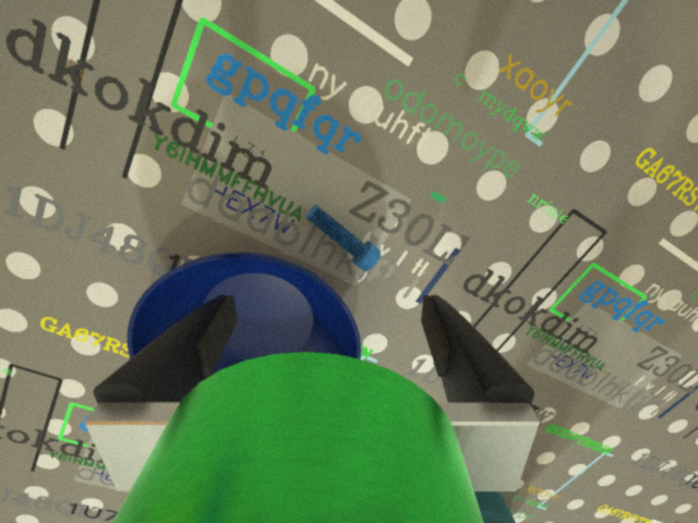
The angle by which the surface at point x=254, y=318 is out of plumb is 90 degrees.
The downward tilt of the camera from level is 64 degrees.
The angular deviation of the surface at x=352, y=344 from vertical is 24 degrees.
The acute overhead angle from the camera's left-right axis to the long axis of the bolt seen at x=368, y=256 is 42 degrees.
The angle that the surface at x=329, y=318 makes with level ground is 45 degrees.
